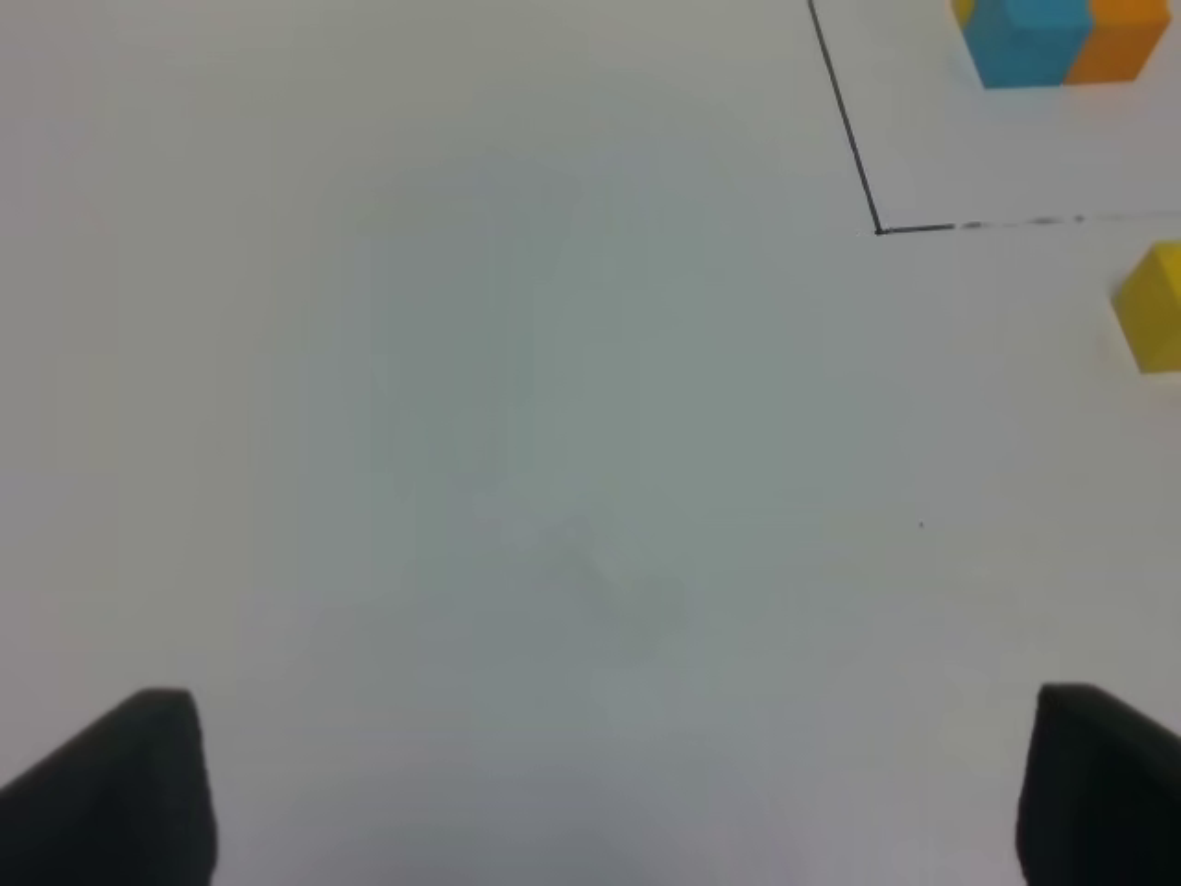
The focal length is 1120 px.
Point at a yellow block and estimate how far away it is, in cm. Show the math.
Location: (1150, 296)
Endpoints: (1146, 255), (1146, 371)
Span in pixels = 371 − 255 = 116 px
Actual span ≈ 4.6 cm
Depth = focal length × actual span ÷ span in pixels = 1120 × 4.6 ÷ 116 = 44.4 cm
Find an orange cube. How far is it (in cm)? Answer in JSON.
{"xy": [1130, 26], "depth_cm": 50.0}
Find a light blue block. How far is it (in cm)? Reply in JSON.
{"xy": [1023, 41], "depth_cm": 50.3}
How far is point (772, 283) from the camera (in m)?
0.475
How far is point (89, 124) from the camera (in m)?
0.511
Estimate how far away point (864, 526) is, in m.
0.426
